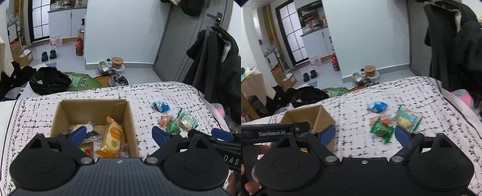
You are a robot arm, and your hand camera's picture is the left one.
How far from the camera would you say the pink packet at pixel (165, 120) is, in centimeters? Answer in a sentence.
The estimated depth of the pink packet at pixel (165, 120) from the camera is 31.1 centimeters.
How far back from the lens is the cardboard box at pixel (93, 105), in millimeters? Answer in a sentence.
From the lens, the cardboard box at pixel (93, 105) is about 250 millimeters away.
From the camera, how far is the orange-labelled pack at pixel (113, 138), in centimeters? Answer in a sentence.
Seen from the camera, the orange-labelled pack at pixel (113, 138) lies at a depth of 23.0 centimeters.
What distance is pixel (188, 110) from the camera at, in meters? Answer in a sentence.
Seen from the camera, pixel (188, 110) lies at a depth of 0.379 meters.
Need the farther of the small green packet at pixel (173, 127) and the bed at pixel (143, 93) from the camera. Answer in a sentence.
Of the pair the small green packet at pixel (173, 127) and the bed at pixel (143, 93), the one farther out is the bed.
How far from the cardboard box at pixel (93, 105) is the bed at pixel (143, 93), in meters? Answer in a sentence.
The distance from the bed at pixel (143, 93) to the cardboard box at pixel (93, 105) is 0.223 meters.
